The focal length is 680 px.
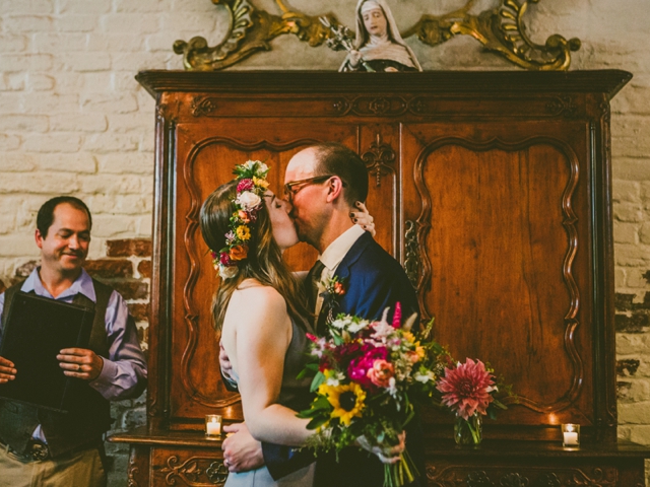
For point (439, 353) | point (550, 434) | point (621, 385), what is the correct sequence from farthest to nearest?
point (621, 385) → point (550, 434) → point (439, 353)

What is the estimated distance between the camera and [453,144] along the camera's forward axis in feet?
10.2

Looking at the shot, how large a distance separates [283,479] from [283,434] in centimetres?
23

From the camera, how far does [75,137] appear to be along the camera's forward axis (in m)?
3.81

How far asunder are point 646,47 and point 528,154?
4.26 feet

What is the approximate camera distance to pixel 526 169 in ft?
10.1

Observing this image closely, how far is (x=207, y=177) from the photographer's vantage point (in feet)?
10.2

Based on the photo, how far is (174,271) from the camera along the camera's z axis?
3.07 metres

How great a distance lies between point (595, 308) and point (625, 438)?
98 cm

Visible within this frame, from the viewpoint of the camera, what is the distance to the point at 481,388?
2110 mm

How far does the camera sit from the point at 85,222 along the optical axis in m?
3.38

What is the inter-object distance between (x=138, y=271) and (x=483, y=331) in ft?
6.20

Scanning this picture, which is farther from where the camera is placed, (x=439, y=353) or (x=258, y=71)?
(x=258, y=71)

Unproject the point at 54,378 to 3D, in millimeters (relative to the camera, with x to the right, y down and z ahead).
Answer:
(-1208, 605, 3001)

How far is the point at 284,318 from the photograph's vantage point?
1.96 meters

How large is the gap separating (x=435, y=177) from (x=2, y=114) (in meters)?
2.50

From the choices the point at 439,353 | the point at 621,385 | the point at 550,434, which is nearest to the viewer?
the point at 439,353

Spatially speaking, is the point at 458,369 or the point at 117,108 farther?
the point at 117,108

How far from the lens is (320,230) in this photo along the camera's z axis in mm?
2408

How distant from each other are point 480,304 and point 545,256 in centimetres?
36

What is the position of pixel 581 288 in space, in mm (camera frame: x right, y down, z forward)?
(1140, 201, 3024)

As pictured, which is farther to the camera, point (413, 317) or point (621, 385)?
point (621, 385)

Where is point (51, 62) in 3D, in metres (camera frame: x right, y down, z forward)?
(-1.57, -1.04, 3.86)
